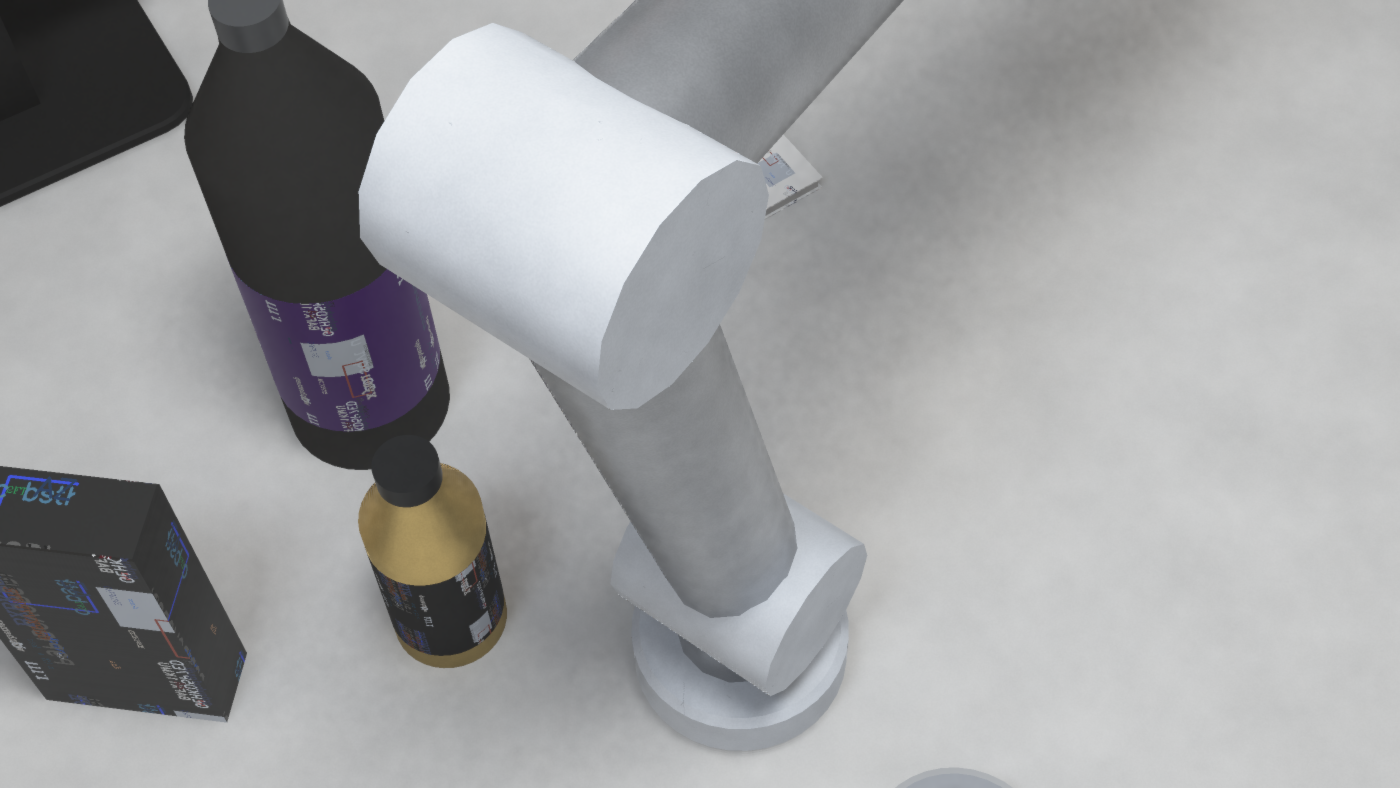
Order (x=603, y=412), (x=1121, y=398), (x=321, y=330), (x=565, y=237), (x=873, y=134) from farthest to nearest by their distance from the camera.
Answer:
(x=873, y=134) → (x=1121, y=398) → (x=321, y=330) → (x=603, y=412) → (x=565, y=237)

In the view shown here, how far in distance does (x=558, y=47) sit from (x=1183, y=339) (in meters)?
0.418

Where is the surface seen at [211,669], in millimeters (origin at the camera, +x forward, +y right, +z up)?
(936, -234, -132)

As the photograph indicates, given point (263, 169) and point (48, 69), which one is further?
point (48, 69)

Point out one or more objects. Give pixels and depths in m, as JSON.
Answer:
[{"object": "box", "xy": [111, 598], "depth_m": 0.858}]

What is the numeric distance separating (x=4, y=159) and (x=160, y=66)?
0.108m

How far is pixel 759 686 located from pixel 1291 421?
1.161 ft

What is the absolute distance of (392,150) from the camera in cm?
54.5

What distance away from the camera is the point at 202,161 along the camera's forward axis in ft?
2.798

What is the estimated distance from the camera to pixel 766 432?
3.449 ft

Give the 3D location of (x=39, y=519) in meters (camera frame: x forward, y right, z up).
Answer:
(0.833, -0.282, -0.054)

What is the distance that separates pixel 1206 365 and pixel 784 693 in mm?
315

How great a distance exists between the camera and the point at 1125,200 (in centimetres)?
112.9

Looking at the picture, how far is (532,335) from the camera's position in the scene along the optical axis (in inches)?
21.37

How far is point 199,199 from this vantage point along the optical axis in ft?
3.758

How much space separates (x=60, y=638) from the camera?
0.905m

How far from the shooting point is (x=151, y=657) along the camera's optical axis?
909 millimetres

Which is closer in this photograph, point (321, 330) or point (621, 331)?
point (621, 331)
